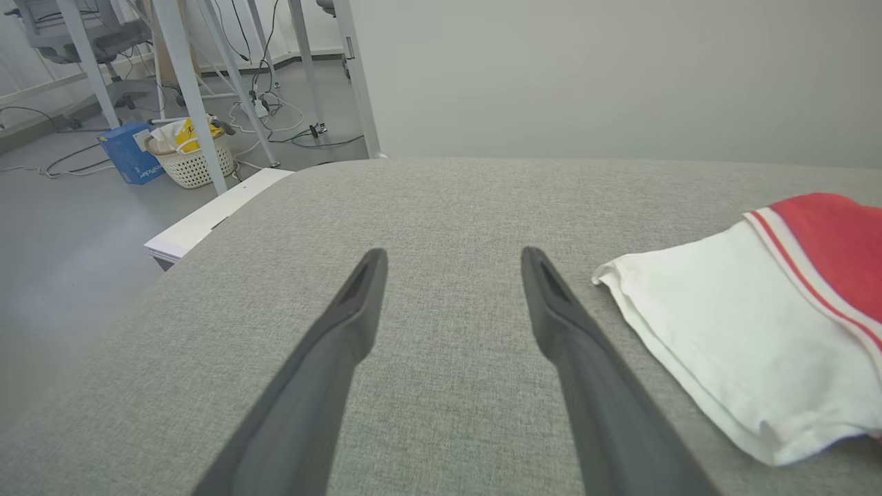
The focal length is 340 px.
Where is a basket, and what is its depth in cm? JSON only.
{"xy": [185, 167], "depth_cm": 112.9}
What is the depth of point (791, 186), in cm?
27.7
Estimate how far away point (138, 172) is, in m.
1.230
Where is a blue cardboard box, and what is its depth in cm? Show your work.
Location: (139, 167)
Opposite edges: (121, 126), (144, 183)
Size in pixels = sqrt((144 - 121)^2 + (183 - 126)^2) = 61 px
Physical size: about 22.0 cm
Depth = focal length * physical size / size in pixels = 340 * 22.0 / 61 = 122.6 cm
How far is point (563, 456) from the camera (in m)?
0.139
